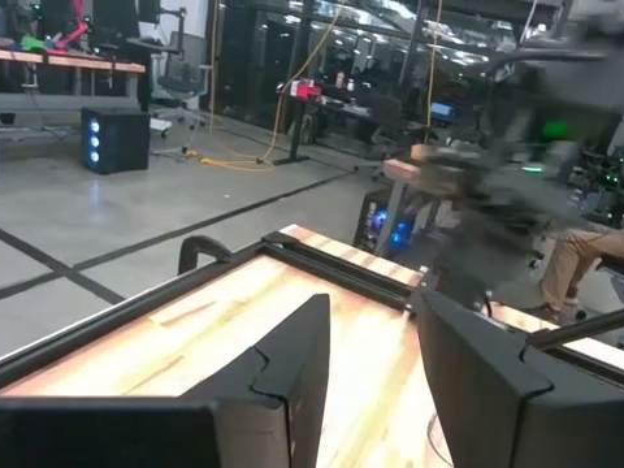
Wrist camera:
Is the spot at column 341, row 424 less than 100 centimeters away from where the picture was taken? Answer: yes
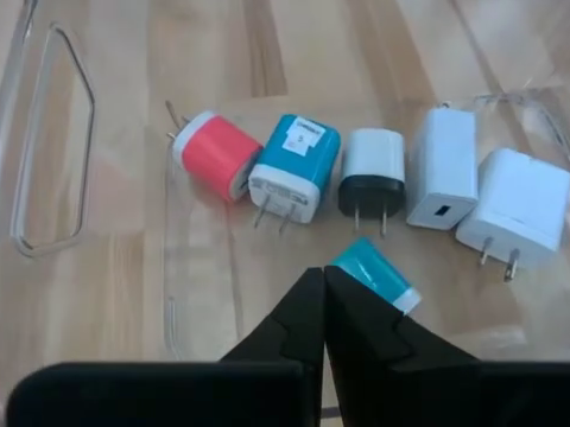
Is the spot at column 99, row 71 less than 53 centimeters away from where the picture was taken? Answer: yes
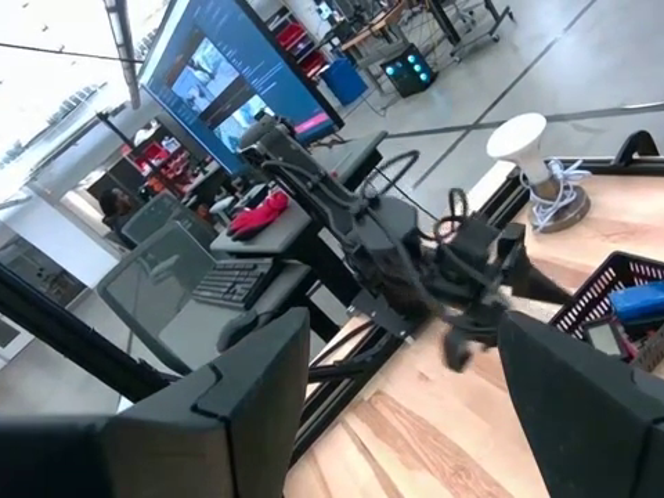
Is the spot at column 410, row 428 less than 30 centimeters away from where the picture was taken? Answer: no
